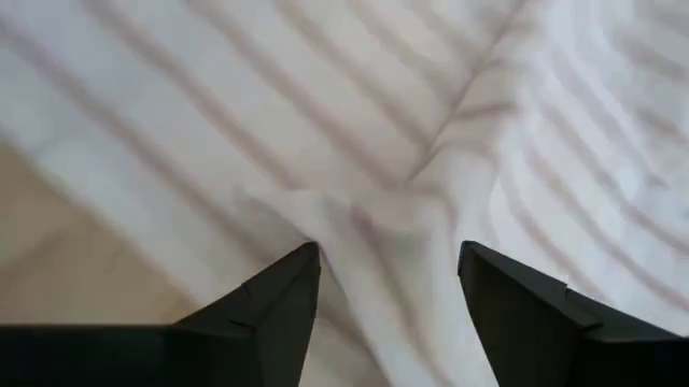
[request] Need depth of the spot at 144,251 from the camera. Spell it out.
[reply] One hundred thirty-seven millimetres.
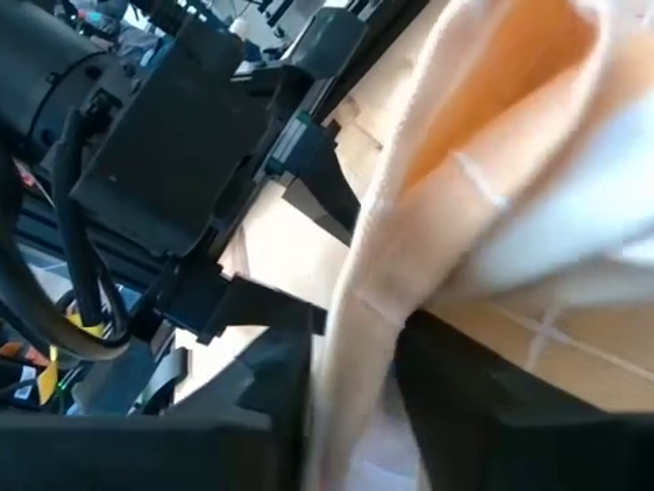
[request] Need depth of the spot at 175,467 from the camera. Spell it out.
[reply] Thirty-five millimetres.
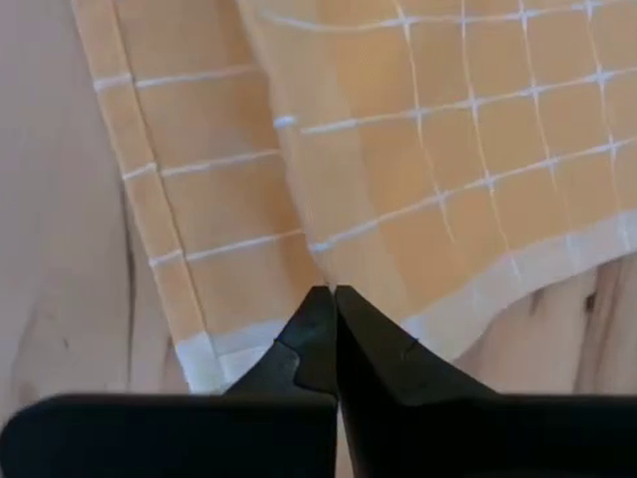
[request] Need depth of the spot at 365,206 from the camera. Spell it out.
[reply] One hundred sixty millimetres.
